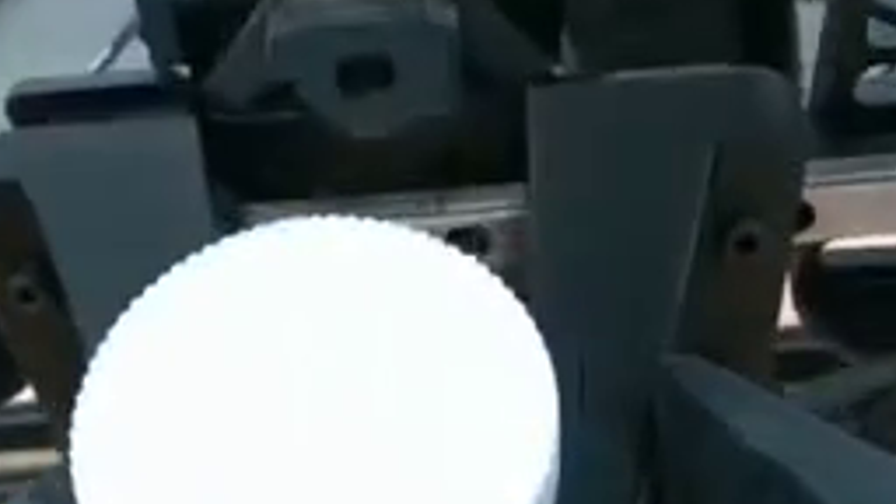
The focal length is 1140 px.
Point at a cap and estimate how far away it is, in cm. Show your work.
Pixel: (316, 418)
Edge pixels: (71, 455), (558, 455)
Apparent size = 558 − 71 = 487 px
True size ≈ 2.6 cm
Depth = focal length × true size / apparent size = 1140 × 2.6 / 487 = 6.1 cm
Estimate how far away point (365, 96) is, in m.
0.14
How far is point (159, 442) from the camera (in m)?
0.06
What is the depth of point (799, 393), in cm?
46.9
